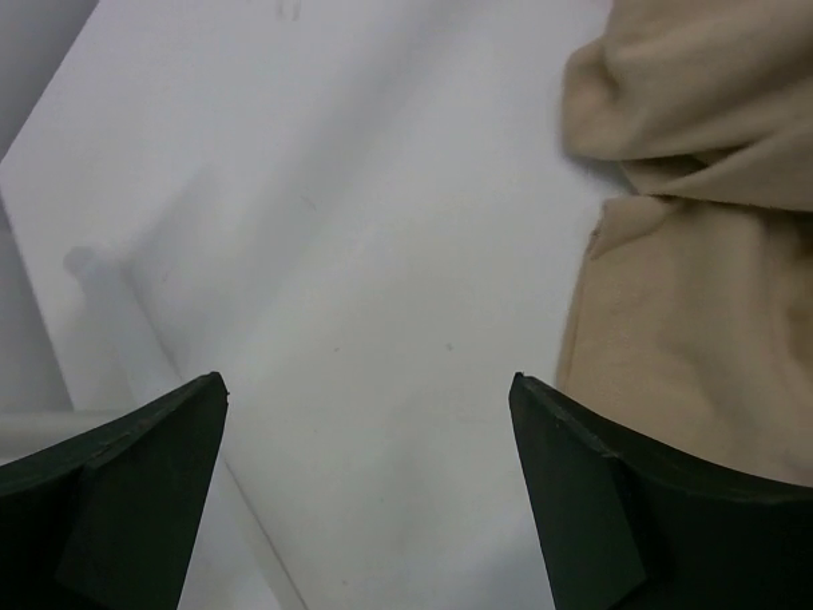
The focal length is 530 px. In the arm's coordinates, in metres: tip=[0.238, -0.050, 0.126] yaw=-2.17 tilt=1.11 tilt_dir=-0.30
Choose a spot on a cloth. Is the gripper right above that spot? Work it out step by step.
Cloth: pixel (689, 340)
Where the gripper would land: (507, 392)
Offset right in the picture ≈ 0.080 m
Offset up in the picture ≈ 0.019 m
Picture right, in the arm's axes = (cos(yaw), sin(yaw)) = (cos(-2.17), sin(-2.17)) = (-0.564, -0.826)
Picture up, in the arm's axes = (-sin(yaw), cos(yaw)) = (0.826, -0.564)
Move = offset right * picture right + offset up * picture up = 0.080 * (-0.564, -0.826) + 0.019 * (0.826, -0.564) = (-0.029, -0.077) m
New position = tip + move = (0.238, -0.050) + (-0.029, -0.077) = (0.209, -0.127) m
Distance to move = sqrt((-0.029)^2 + (-0.077)^2) = 0.082 m
Lined up (within 0.02 m)? 0.082 >= 0.02, so no
